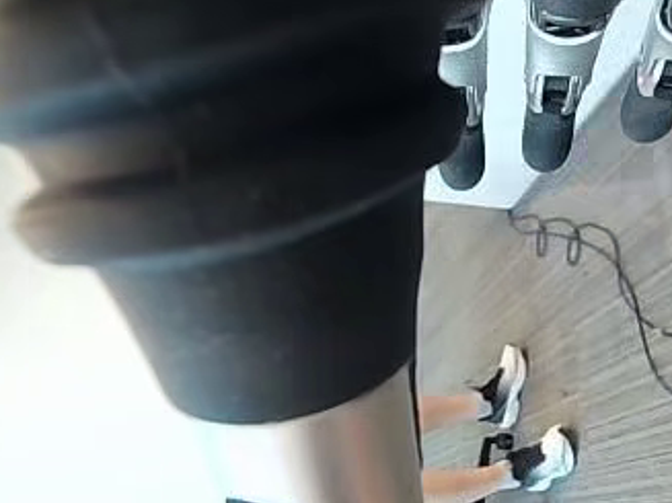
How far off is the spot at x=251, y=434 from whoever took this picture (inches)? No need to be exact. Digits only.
4

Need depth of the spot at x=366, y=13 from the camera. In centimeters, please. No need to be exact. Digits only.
7

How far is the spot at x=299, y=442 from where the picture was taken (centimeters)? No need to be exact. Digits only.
10

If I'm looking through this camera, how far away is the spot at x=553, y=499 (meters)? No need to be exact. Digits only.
1.59

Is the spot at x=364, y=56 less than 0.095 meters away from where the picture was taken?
yes

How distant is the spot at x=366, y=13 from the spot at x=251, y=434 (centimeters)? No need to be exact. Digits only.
6

